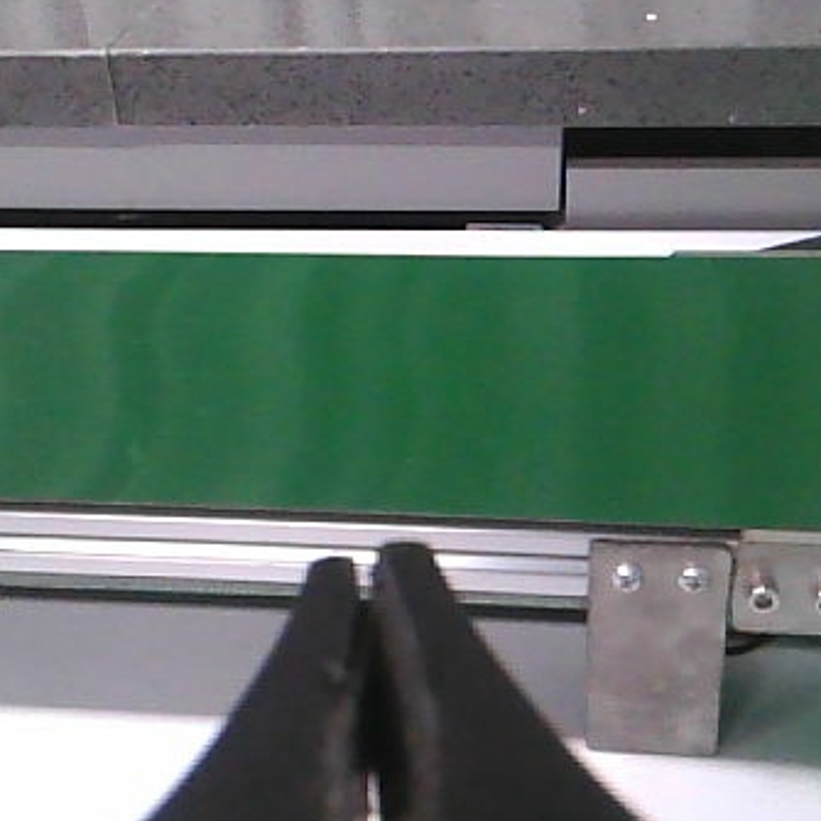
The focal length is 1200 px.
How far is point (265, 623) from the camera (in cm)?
36.0
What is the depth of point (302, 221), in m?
0.595
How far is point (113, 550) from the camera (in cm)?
30.9
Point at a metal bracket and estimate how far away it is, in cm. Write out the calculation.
Location: (658, 591)
Edge pixels: (589, 643), (723, 649)
Span in pixels = sqrt((723 - 589)**2 + (649 - 643)**2) = 134 px
True span ~ 3.2 cm
Depth = focal length * true span / span in pixels = 1200 * 3.2 / 134 = 28.7 cm
